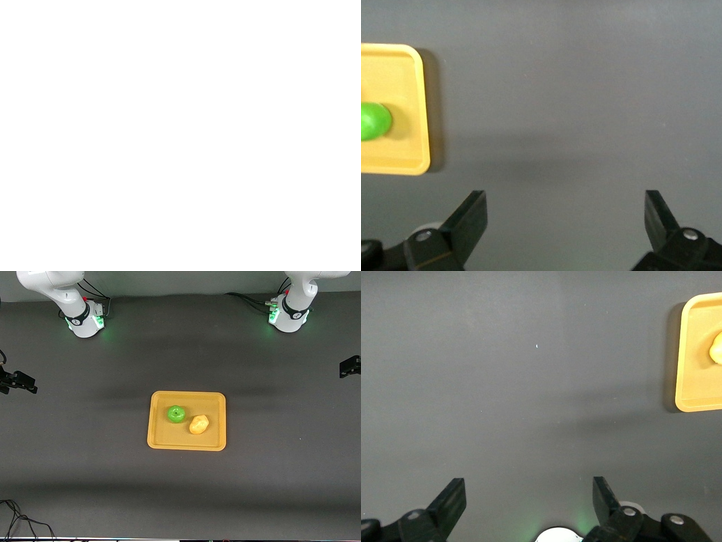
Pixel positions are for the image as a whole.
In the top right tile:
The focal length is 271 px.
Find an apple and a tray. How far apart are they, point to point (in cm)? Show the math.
Apple: pixel (368, 121), depth ≈ 50.6 cm
Tray: pixel (396, 75), depth ≈ 54.8 cm
Offset across the image ≈ 9.5 cm
Depth offset = 54.8 - 50.6 = 4.2 cm
Straight-line distance = sqrt(offset across the image^2 + depth offset^2) = sqrt(9.5^2 + 4.2^2) = 10.4 cm
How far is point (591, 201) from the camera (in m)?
0.58
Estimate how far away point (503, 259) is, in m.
0.61
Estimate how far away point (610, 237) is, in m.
0.59
